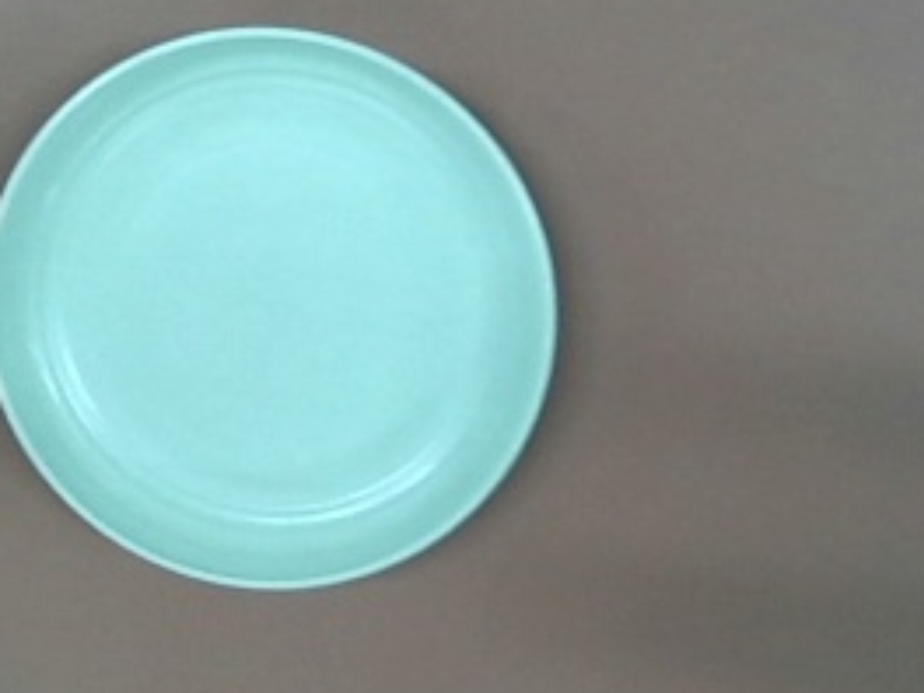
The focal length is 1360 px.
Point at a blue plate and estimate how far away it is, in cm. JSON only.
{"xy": [271, 281], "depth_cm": 48.6}
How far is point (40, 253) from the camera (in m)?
0.479
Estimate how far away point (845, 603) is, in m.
0.509
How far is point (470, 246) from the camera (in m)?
0.474
